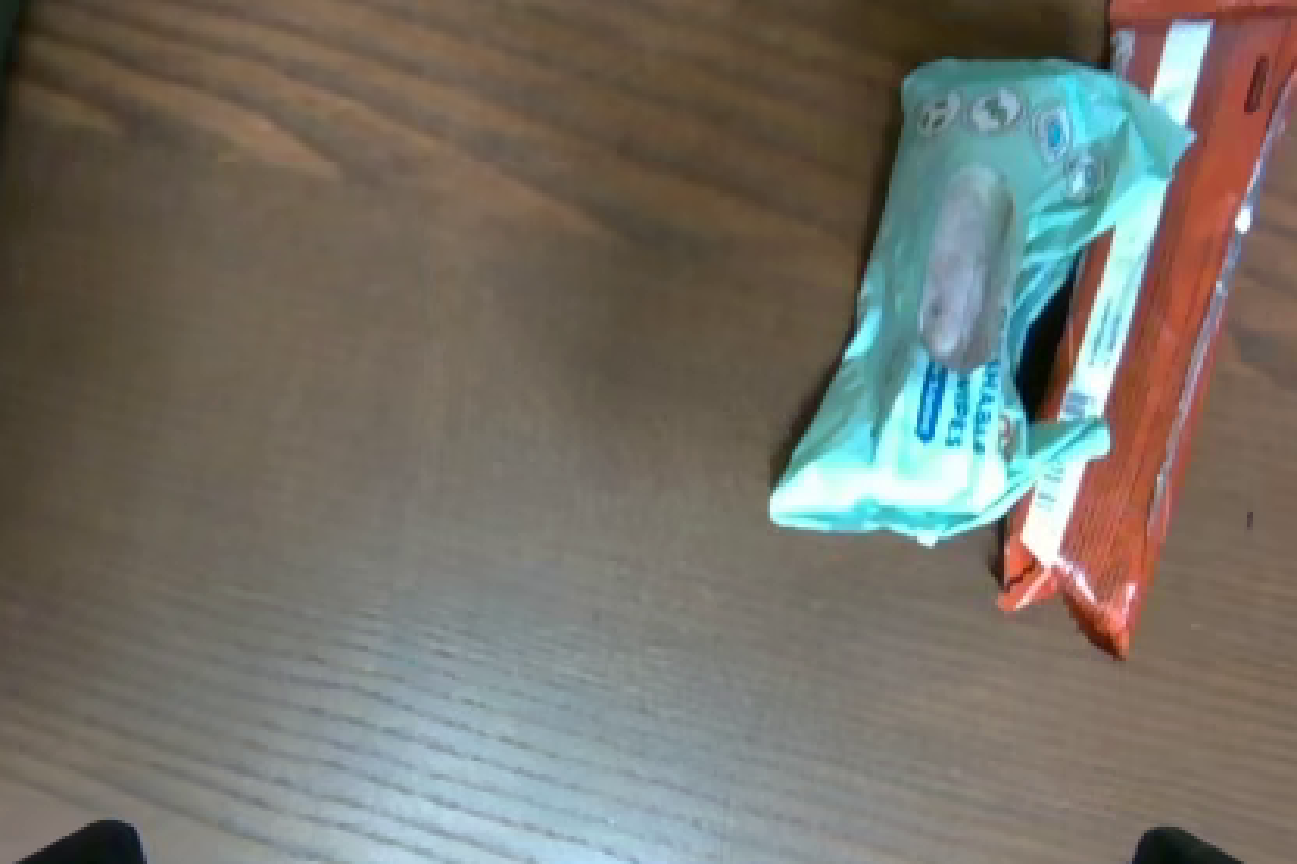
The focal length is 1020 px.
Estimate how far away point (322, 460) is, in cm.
26.9
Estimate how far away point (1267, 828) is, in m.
0.27
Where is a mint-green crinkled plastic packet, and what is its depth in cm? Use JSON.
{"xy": [1042, 148], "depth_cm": 22.1}
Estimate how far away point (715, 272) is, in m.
0.27
